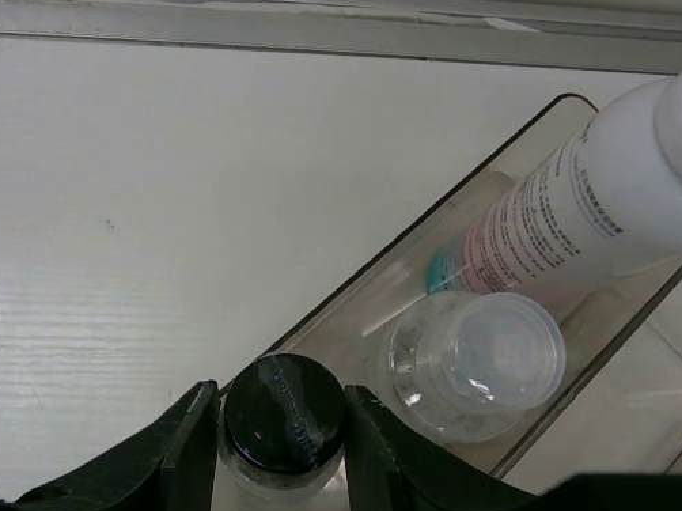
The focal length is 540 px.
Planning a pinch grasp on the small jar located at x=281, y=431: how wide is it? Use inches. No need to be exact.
around 1 in
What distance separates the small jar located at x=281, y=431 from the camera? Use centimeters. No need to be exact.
around 13 cm
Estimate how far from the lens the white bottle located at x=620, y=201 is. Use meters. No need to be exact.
around 0.13 m
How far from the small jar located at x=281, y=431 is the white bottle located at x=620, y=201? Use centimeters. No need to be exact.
around 10 cm
